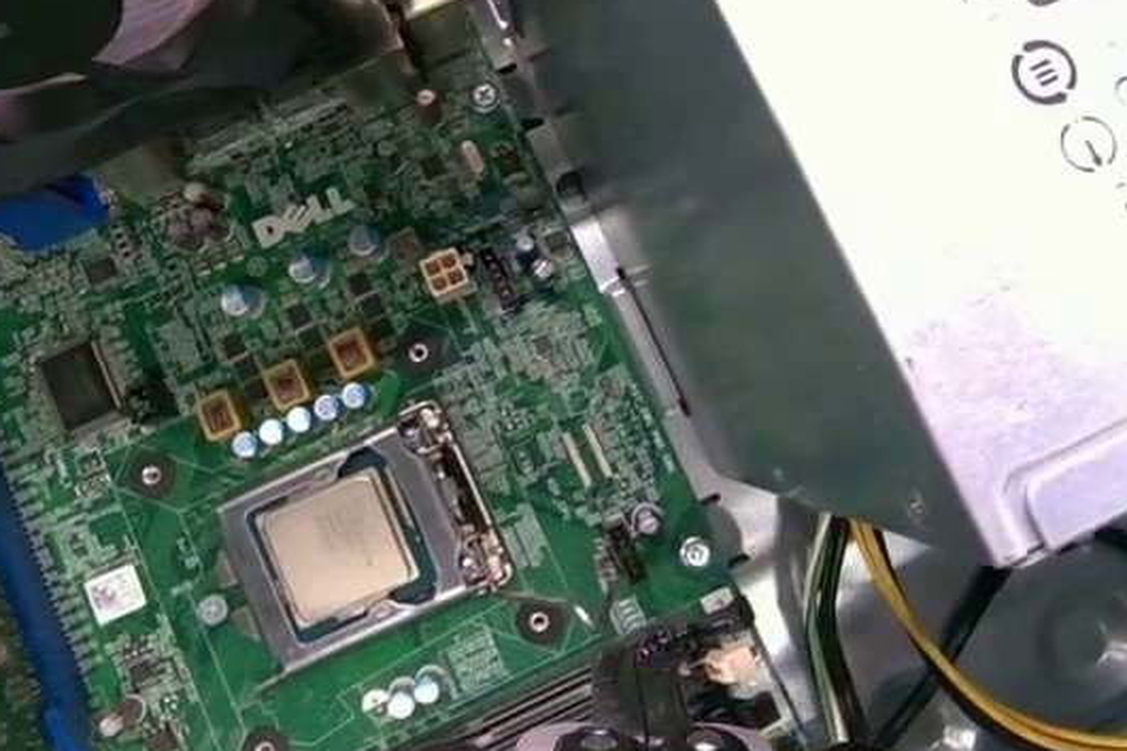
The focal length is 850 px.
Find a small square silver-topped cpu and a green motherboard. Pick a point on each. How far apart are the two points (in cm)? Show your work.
Small square silver-topped cpu: pixel (337, 545), depth ≈ 20.9 cm
Green motherboard: pixel (332, 449), depth ≈ 21.4 cm
Offset across the image ≈ 2.3 cm
Depth offset = 21.4 − 20.9 = 0.5 cm
Distance = √(offset across the image² + depth offset²) = √(2.3² + 0.5²) = 2.4 cm
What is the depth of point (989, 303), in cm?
8.0
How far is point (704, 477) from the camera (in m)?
0.23
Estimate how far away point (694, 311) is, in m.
0.17
